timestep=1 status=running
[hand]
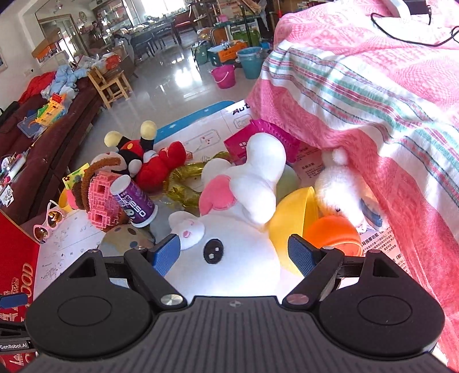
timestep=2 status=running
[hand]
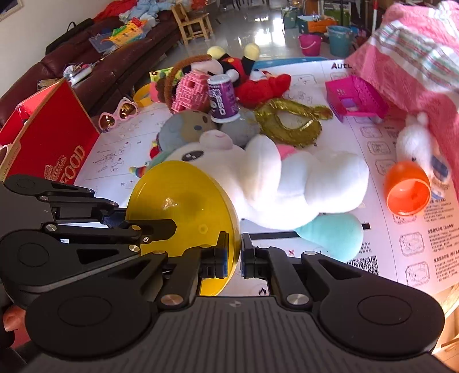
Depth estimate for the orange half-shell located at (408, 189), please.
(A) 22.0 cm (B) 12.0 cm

(A) 22.0 cm

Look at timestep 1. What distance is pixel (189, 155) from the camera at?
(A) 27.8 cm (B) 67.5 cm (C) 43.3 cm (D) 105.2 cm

(C) 43.3 cm

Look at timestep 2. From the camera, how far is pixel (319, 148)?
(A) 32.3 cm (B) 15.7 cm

(A) 32.3 cm

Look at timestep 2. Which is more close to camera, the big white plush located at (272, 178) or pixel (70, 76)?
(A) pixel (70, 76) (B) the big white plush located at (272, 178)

(B) the big white plush located at (272, 178)

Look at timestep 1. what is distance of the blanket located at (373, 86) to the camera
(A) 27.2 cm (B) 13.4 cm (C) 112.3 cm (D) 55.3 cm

(B) 13.4 cm

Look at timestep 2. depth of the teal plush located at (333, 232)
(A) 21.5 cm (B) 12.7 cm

(A) 21.5 cm

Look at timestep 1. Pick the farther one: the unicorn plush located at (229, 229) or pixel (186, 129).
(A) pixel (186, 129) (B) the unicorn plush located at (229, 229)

(A) pixel (186, 129)

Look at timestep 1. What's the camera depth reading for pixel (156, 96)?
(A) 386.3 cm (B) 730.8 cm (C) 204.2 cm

(C) 204.2 cm

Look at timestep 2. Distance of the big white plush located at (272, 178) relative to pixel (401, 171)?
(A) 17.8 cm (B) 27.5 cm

(A) 17.8 cm

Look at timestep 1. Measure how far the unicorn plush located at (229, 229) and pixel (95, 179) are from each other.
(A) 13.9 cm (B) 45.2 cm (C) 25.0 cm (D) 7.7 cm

(C) 25.0 cm

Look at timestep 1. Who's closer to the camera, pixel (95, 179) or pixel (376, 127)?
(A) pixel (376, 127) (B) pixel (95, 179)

(A) pixel (376, 127)

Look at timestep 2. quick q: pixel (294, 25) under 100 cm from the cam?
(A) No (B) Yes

(A) No

